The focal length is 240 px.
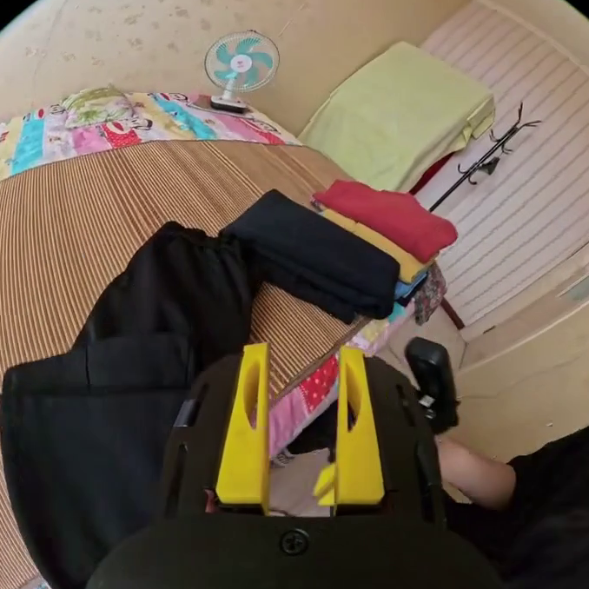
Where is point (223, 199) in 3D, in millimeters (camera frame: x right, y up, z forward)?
(-179, 248, 603)

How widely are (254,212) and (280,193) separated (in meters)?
0.141

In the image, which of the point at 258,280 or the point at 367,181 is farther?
the point at 367,181

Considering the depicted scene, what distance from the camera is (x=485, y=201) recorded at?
1.621m

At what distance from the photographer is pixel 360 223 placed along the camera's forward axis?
638mm

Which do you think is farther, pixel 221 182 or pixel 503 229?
pixel 503 229

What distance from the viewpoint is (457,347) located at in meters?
2.026

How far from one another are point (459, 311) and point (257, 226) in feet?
8.200

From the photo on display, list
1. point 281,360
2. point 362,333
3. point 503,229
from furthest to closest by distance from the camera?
1. point 503,229
2. point 362,333
3. point 281,360

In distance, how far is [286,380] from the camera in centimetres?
36.9

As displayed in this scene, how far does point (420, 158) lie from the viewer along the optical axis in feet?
5.076

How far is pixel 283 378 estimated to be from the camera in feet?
1.206

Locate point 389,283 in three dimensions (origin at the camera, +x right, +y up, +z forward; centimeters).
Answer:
(20.5, 2.9, 51.1)

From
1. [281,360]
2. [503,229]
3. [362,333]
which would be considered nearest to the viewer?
[281,360]

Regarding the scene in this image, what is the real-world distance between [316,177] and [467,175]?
1.495 metres

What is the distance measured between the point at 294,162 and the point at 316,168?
0.326 feet

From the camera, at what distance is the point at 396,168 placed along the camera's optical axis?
5.300 feet

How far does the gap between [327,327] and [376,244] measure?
0.273 m

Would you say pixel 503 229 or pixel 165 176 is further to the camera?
pixel 503 229

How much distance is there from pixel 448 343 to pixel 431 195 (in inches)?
53.27

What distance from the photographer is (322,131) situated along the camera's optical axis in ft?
5.834

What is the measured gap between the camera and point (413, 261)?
60.3 cm

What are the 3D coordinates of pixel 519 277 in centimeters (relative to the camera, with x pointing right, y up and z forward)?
(197.9, 27.9, 164.5)
